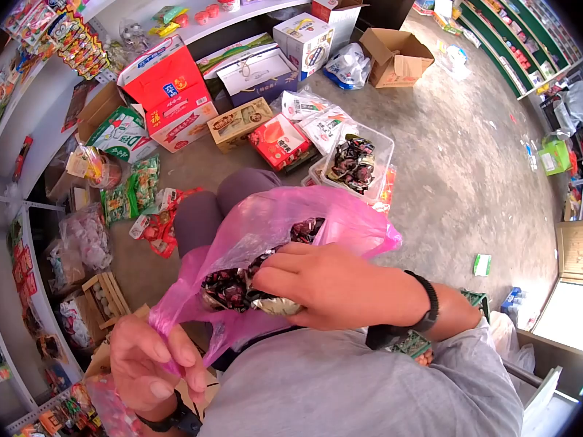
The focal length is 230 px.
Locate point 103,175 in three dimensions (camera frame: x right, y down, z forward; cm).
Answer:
(-89.3, -21.8, 78.1)

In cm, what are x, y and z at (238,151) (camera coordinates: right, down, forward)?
(-23.0, -29.2, 93.4)

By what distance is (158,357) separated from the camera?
10.6 centimetres

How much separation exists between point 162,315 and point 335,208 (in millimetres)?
222

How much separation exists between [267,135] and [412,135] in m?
0.739

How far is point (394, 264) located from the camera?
92.3 centimetres

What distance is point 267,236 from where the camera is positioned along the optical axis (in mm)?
244

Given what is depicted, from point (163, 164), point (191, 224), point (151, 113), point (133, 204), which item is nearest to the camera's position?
point (191, 224)

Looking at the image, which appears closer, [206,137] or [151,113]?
[151,113]

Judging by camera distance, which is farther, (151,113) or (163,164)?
(163,164)

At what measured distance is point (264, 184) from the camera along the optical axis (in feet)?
1.481

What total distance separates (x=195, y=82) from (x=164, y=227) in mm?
625

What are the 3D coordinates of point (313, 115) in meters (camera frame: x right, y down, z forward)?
(0.094, -0.427, 0.864)

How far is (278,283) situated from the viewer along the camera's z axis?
7.67 inches

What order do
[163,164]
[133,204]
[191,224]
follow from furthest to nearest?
1. [163,164]
2. [133,204]
3. [191,224]

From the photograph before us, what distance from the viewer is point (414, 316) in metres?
0.197

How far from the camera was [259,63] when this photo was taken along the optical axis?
0.793 meters

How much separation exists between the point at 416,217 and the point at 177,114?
1.116 m

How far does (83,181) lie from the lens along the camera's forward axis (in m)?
0.784

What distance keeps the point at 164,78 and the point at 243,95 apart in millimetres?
330

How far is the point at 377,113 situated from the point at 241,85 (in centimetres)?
65.5

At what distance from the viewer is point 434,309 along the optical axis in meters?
0.205
